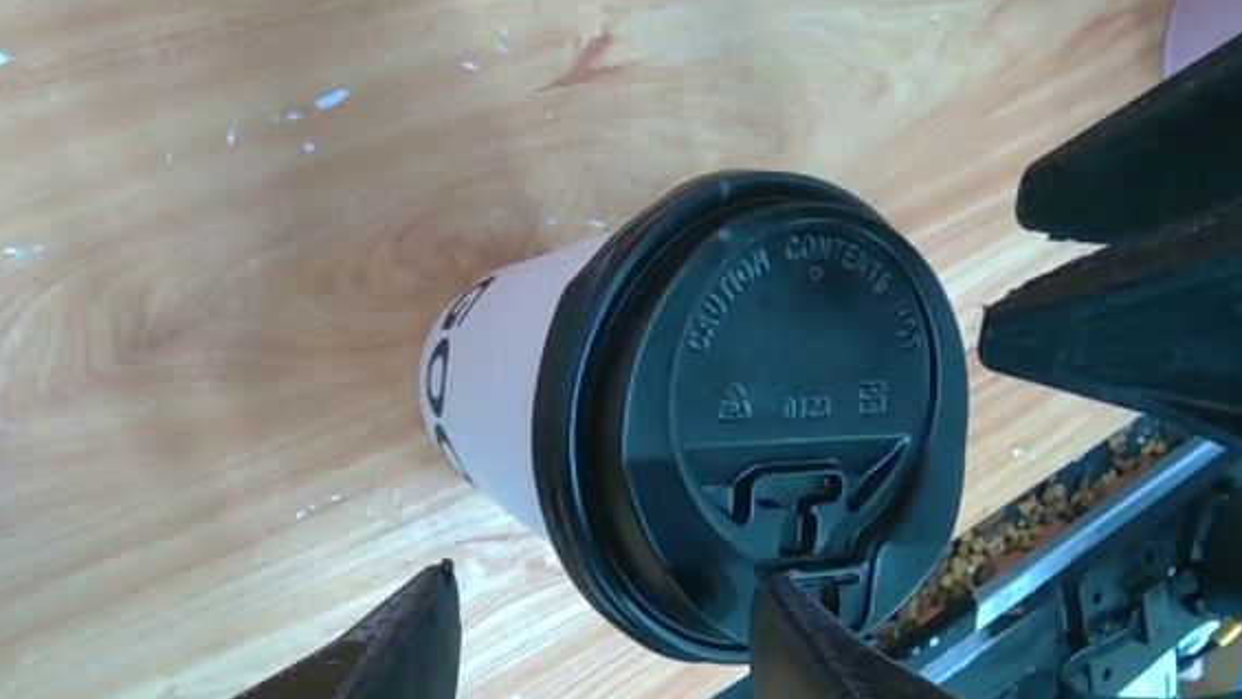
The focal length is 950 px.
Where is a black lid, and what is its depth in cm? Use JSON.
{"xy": [748, 414], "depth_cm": 15.9}
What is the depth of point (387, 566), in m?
0.260
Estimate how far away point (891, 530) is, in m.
0.176
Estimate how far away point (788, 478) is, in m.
0.168
